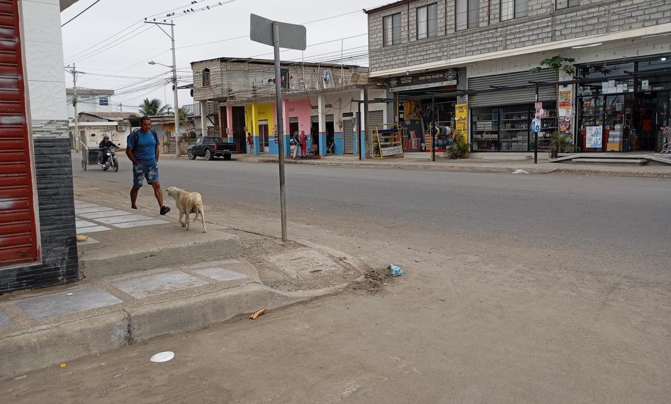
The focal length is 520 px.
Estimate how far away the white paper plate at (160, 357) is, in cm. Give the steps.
Edge pixels: (150, 359), (174, 355)
Actual size: about 18.7 cm
Size in the image = sqrt((174 - 150)^2 + (359 - 355)^2) = 24 px
Depth = focal length * actual size / size in the image = 520 * 18.7 / 24 = 405.2 cm
